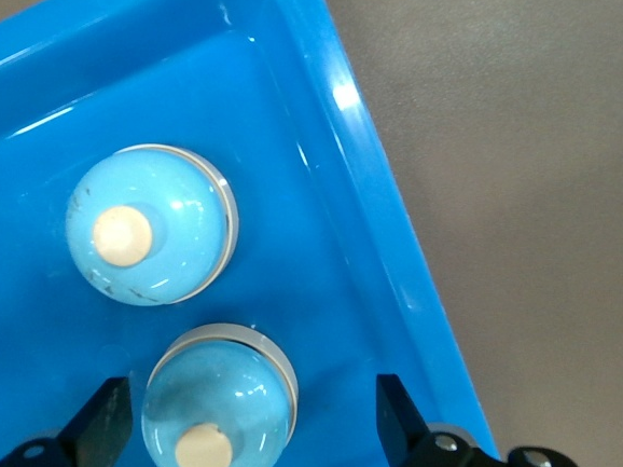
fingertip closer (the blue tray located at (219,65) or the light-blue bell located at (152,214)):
light-blue bell
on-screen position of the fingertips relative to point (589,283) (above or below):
below
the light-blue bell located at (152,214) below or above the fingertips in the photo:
above
